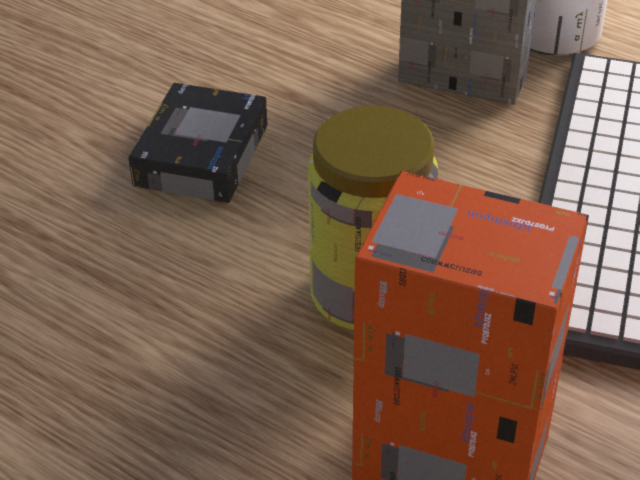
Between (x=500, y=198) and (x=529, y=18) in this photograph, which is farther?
(x=529, y=18)

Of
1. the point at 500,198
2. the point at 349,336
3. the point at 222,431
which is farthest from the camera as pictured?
the point at 349,336

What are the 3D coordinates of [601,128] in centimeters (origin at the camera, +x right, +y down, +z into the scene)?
(19.7, -7.8, 86.6)

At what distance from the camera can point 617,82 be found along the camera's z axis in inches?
35.68

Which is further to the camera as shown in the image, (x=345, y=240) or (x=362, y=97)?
(x=362, y=97)

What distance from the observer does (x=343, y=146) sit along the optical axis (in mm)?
685

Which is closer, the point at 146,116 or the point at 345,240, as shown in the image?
the point at 345,240

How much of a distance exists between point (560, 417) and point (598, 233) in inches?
5.60

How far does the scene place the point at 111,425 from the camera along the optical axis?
69.8 cm

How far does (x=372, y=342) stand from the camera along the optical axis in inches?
23.19

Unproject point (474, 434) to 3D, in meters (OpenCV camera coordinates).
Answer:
(0.076, 0.095, 0.606)

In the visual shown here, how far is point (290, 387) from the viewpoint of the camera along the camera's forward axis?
718mm

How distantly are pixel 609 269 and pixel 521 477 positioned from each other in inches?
7.80

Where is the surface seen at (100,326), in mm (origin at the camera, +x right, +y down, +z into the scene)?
(-134, 53, 755)

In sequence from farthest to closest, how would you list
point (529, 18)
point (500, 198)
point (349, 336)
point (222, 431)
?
point (529, 18) > point (349, 336) > point (222, 431) > point (500, 198)

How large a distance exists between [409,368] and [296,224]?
0.25 m

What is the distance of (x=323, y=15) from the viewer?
1007 millimetres

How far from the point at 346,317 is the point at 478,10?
266 mm

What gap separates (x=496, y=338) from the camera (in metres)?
0.56

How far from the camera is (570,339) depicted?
28.51 inches

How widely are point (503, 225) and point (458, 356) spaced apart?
64 mm

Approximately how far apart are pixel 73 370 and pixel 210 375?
0.08 metres

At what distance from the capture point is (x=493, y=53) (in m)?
0.89
